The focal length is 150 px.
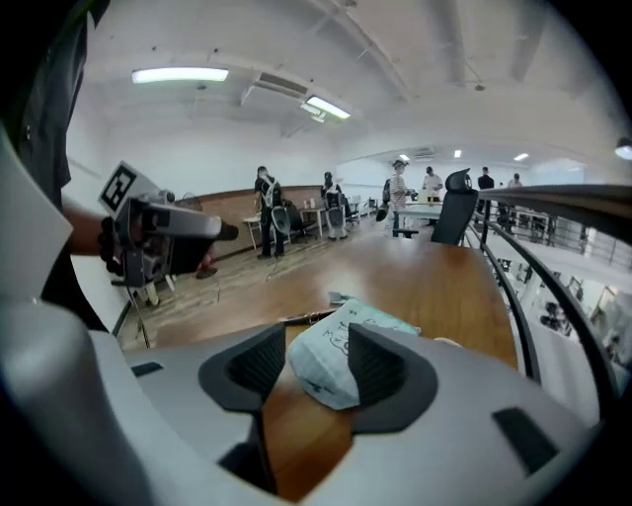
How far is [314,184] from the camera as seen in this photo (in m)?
4.157

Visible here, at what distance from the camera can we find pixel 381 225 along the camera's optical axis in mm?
4309

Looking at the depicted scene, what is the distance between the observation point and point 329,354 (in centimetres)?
14.7

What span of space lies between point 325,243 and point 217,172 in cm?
271.1

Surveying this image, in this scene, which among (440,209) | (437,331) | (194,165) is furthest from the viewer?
(194,165)

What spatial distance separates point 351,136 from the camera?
3.774m

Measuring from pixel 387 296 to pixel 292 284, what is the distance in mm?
254

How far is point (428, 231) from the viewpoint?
317.2 cm

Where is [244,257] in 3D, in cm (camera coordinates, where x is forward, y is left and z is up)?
(293.6, 150.7, -16.8)

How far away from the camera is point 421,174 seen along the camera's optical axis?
399.3 centimetres

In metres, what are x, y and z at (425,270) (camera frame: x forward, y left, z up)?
(0.394, -0.333, -0.064)

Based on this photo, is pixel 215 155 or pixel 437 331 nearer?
pixel 437 331

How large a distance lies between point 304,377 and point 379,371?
0.119 meters

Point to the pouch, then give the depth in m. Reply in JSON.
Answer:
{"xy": [330, 371], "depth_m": 0.130}

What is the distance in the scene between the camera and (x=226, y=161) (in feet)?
8.324

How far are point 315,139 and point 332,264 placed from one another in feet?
15.463

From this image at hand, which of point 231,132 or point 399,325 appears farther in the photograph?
point 231,132

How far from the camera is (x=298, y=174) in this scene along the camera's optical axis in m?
3.748
